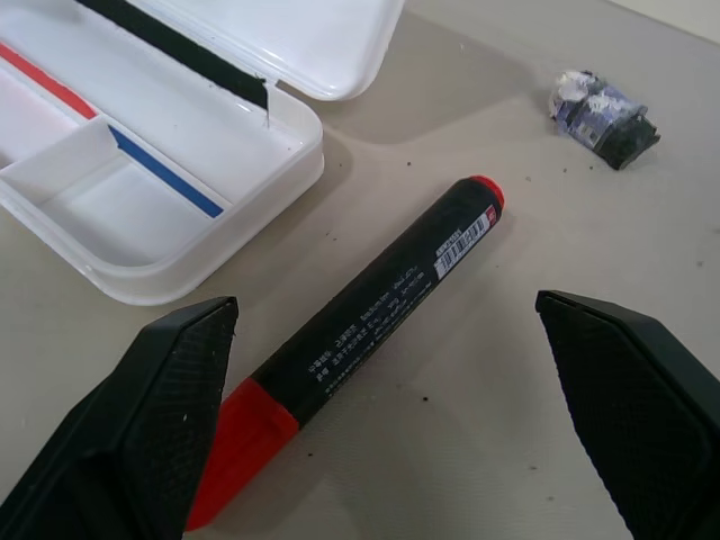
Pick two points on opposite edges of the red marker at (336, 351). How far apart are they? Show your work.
Actual size ≈ 1.7 cm
Endpoints: (308, 323), (355, 370)
Size in the image = sqrt((355 - 308)^2 + (370 - 323)^2) = 66 px
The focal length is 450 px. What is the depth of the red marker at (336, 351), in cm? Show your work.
Distance from the camera = focal length * actual size / size in the image = 450 * 1.7 / 66 = 11.6 cm
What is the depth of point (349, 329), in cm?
11.6
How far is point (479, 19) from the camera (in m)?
0.217
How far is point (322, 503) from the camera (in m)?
0.105
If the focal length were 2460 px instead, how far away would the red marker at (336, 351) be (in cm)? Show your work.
Distance from the camera = focal length * actual size / size in the image = 2460 * 1.7 / 66 = 63.4 cm
